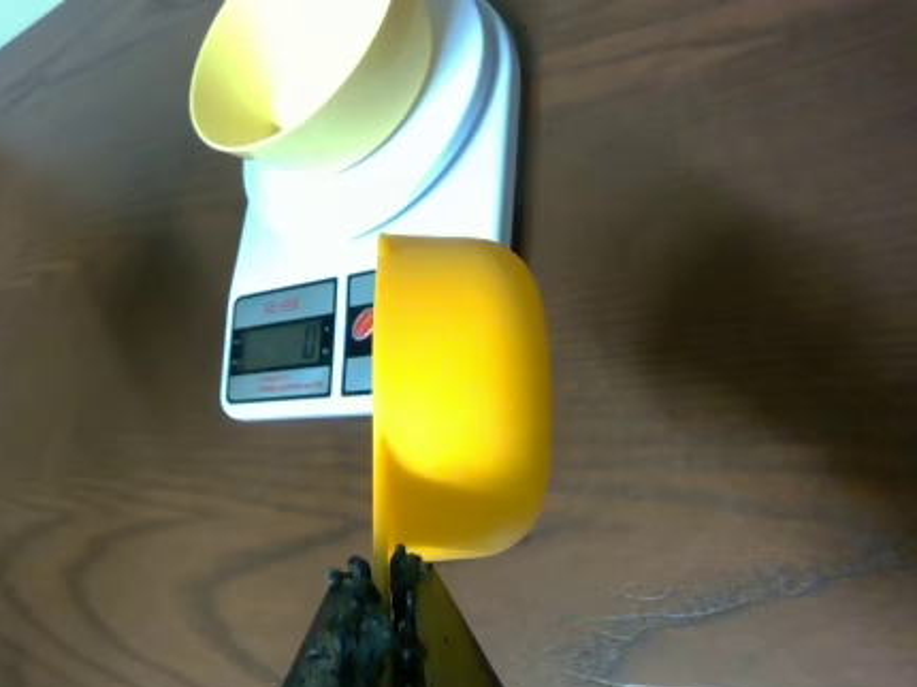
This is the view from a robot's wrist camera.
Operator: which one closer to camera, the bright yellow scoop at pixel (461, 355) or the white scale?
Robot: bright yellow scoop
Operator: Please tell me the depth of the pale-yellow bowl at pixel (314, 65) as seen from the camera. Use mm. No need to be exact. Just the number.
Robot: 337
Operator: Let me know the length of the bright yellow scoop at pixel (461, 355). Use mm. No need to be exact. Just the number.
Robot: 55
